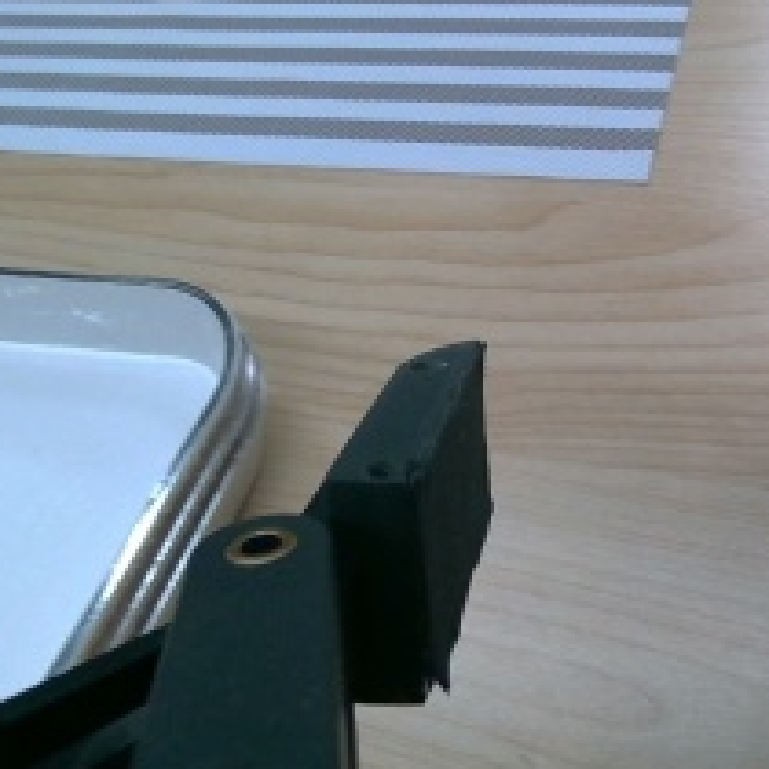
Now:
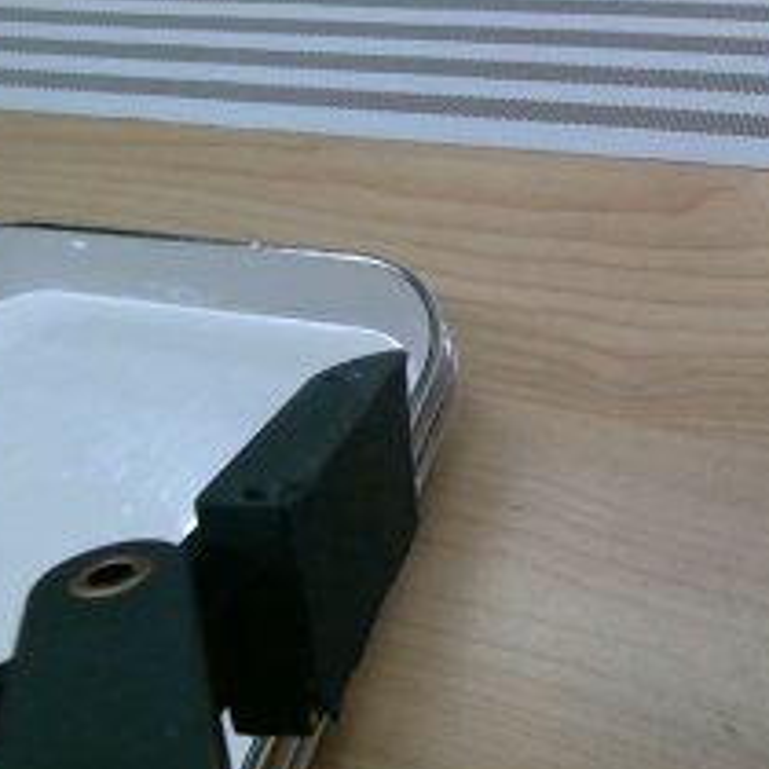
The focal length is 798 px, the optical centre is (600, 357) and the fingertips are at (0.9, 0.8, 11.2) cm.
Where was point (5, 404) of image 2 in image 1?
out of view
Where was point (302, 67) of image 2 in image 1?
[160, 93]
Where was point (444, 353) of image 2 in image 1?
[244, 379]
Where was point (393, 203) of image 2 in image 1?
[238, 228]
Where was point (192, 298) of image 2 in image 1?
out of view
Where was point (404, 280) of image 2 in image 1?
[208, 305]
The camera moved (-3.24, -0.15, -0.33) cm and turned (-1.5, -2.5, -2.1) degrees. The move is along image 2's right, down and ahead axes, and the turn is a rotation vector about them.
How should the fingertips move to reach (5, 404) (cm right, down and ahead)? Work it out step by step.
In image 1: out of view, so can't triangulate
Estimated depth: about 19.6 cm
Right of the camera: about -14.8 cm
Down from the camera: about 1.2 cm
From the fingertips = (right, down, depth) - fingertips = (-14.8, 1.2, 19.6) - (0.9, 0.8, 11.2) = (-15.7, 0.4, 8.4) cm
If I closed now, would that point be between the fingertips? no
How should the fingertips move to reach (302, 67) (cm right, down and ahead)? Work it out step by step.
In image 1: (160, 93)
Lens distortion: small
Without the rotation = (160, 93) rotated by (1.5, 2.5, 2.1) degrees = (211, 61)
Disparity in x = 211 - 302 = -91 px
Pixels from centre = 211 - 600 = -389 px
Depth = (focal length * move right - pixels from centre * move ahead) / disparity = (798 * (-3.24) - (-389) * (-0.33)) / (-91) = (-2585.52 - 128.37) / (-91) = -2713.89 / (-91) = 29.8 cm
Right of the camera: about -11.3 cm
Down from the camera: about -11.0 cm
From the fingertips = (right, down, depth) - fingertips = (-11.3, -11.0, 29.8) - (0.9, 0.8, 11.2) = (-12.2, -11.8, 18.6) cm
If I closed now, would that point be between the fingertips? no
